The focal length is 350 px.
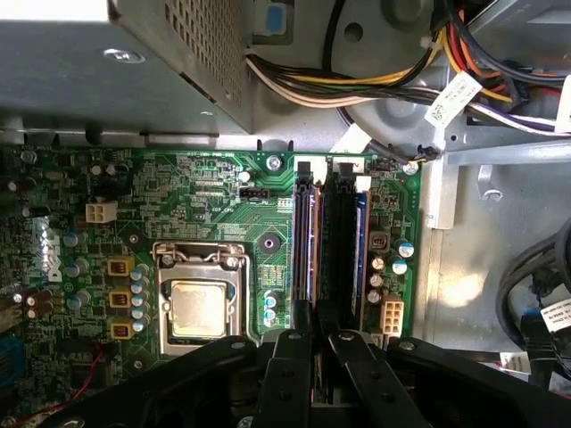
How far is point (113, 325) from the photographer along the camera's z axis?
0.19 meters

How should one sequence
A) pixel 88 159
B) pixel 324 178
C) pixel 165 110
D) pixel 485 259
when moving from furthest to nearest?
pixel 485 259, pixel 88 159, pixel 324 178, pixel 165 110

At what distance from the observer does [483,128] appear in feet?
0.61

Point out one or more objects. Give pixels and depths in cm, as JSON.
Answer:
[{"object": "motherboard", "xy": [206, 197], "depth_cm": 19.1}]

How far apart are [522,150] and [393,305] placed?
97 millimetres

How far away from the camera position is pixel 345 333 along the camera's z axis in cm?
12.6

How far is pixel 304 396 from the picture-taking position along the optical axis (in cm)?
8.0

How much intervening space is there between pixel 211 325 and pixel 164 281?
0.04 m

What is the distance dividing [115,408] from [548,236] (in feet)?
0.77

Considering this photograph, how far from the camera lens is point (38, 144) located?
0.629ft

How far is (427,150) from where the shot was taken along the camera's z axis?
7.27 inches

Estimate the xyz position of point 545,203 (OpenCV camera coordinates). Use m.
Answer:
(0.153, -0.008, 0.205)

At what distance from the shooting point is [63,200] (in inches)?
7.56

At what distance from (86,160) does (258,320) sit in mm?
129

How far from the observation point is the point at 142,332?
0.657 ft

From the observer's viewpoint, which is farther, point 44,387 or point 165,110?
point 44,387

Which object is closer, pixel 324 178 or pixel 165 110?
pixel 165 110

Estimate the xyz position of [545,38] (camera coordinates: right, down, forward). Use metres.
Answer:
(0.106, -0.073, 0.142)
